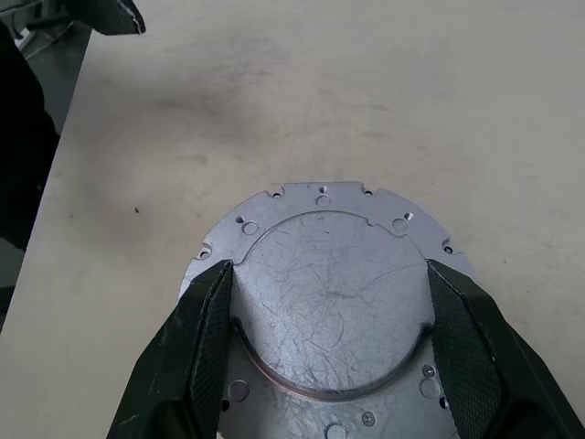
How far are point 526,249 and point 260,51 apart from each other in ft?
0.66

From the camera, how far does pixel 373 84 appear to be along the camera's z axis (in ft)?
0.72

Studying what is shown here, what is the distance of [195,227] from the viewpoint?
171 mm

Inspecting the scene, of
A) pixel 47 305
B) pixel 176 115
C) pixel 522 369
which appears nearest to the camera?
pixel 522 369

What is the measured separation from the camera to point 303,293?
0.10 meters

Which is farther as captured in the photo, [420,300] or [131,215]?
[131,215]

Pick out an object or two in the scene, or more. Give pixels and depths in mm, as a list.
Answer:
- lid [334, 303]: 97 mm

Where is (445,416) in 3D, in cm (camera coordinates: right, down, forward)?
(3.6, 4.6, 8.3)

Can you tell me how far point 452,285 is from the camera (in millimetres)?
87

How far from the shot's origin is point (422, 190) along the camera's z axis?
0.554 ft

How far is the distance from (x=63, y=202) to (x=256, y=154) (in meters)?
0.10

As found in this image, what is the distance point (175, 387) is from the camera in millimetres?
63

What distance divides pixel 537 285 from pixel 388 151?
0.09 metres

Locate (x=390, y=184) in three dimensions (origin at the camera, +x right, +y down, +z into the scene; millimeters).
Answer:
(48, -16, 174)

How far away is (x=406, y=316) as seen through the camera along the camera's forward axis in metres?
0.09

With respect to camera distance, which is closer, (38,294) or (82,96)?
(38,294)

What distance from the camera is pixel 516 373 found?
0.07m

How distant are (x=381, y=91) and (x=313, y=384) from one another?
7.07 inches
